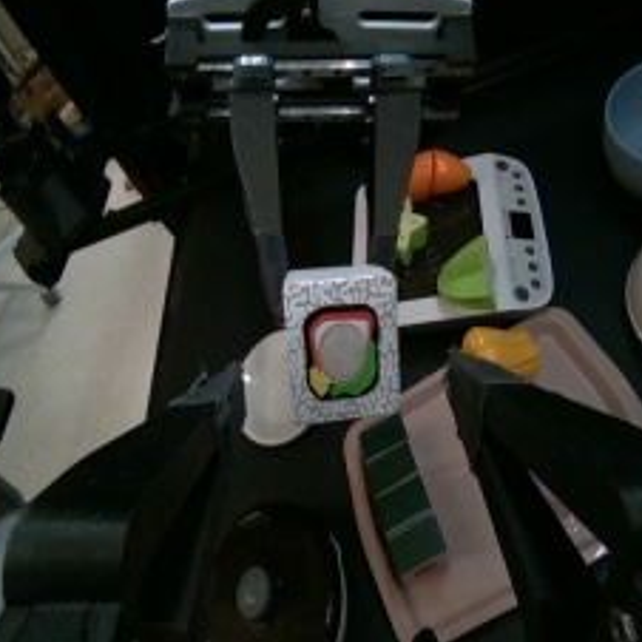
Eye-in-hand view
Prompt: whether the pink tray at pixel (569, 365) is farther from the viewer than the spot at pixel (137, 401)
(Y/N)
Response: N

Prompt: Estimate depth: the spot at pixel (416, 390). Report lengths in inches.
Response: 15.6 in

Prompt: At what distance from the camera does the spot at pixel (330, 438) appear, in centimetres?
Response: 41.4 cm

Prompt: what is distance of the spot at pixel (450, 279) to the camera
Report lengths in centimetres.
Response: 37.2 cm

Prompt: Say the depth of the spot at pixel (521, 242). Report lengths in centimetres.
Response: 40.4 cm

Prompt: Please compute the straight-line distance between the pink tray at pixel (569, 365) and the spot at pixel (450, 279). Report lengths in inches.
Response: 4.5 in

